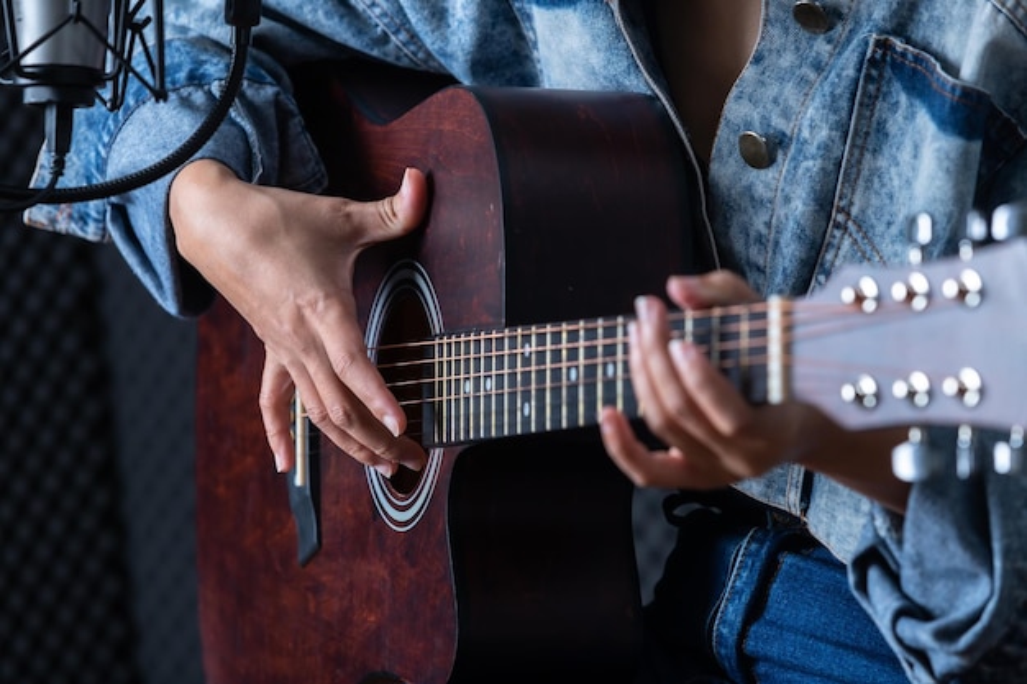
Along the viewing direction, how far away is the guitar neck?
4.9 feet
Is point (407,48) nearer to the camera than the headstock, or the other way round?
the headstock
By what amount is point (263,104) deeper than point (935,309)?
2.1 feet
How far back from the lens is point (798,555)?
5.6 feet
